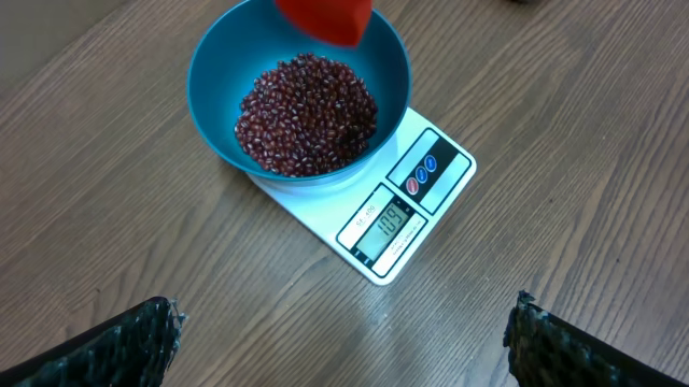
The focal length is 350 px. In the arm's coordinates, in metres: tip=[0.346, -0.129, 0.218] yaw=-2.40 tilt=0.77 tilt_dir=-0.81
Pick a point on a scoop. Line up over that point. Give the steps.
Scoop: at (331, 19)
Going straight down, the gripper lands at: (349, 311)
Gap right in the picture ≈ -0.011 m
Gap up in the picture ≈ 0.173 m
Picture right, in the arm's axes = (cos(yaw), sin(yaw)) = (cos(-2.40), sin(-2.40)) = (-0.737, -0.675)
Picture up, in the arm's axes = (-sin(yaw), cos(yaw)) = (0.675, -0.737)
Move = gap right × picture right + gap up × picture up = -0.011 × (-0.737, -0.675) + 0.173 × (0.675, -0.737) = (0.125, -0.120) m
Target = tip + move = (0.346, -0.129) + (0.125, -0.120) = (0.471, -0.249) m
Distance to move = √(0.125² + (-0.120)²) = 0.173 m
Already lined up (within 0.02 m)? 0.173 ≥ 0.02, so no
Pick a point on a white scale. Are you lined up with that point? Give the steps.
White scale: at (371, 209)
Going straight down, the gripper lands at: (349, 311)
Gap right in the picture ≈ 0.019 m
Gap up in the picture ≈ 0.087 m
Picture right, in the arm's axes = (cos(yaw), sin(yaw)) = (cos(-2.40), sin(-2.40)) = (-0.737, -0.675)
Picture up, in the arm's axes = (-sin(yaw), cos(yaw)) = (0.675, -0.737)
Move = gap right × picture right + gap up × picture up = 0.019 × (-0.737, -0.675) + 0.087 × (0.675, -0.737) = (0.045, -0.077) m
Target = tip + move = (0.346, -0.129) + (0.045, -0.077) = (0.391, -0.206) m
Distance to move = √(0.045² + (-0.077)²) = 0.089 m
Lined up (within 0.02 m)? 0.089 ≥ 0.02, so no
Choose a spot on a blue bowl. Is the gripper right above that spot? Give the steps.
Blue bowl: at (252, 39)
Going straight down, the gripper lands at: (349, 311)
Gap right in the picture ≈ -0.085 m
Gap up in the picture ≈ 0.224 m
Picture right, in the arm's axes = (cos(yaw), sin(yaw)) = (cos(-2.40), sin(-2.40)) = (-0.737, -0.675)
Picture up, in the arm's axes = (-sin(yaw), cos(yaw)) = (0.675, -0.737)
Move = gap right × picture right + gap up × picture up = -0.085 × (-0.737, -0.675) + 0.224 × (0.675, -0.737) = (0.214, -0.108) m
Target = tip + move = (0.346, -0.129) + (0.214, -0.108) = (0.560, -0.237) m
Distance to move = √(0.214² + (-0.108)²) = 0.240 m
Lined up (within 0.02 m)? 0.240 ≥ 0.02, so no
